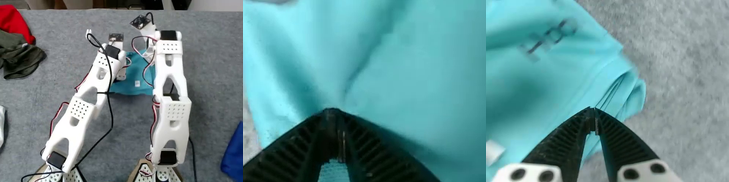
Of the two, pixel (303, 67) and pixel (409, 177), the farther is pixel (303, 67).
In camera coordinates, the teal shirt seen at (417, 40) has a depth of 12 centimetres.
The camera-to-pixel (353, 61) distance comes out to 12 centimetres.
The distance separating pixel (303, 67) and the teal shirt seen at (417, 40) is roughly 4 centimetres.
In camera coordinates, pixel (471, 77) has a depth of 12 centimetres.
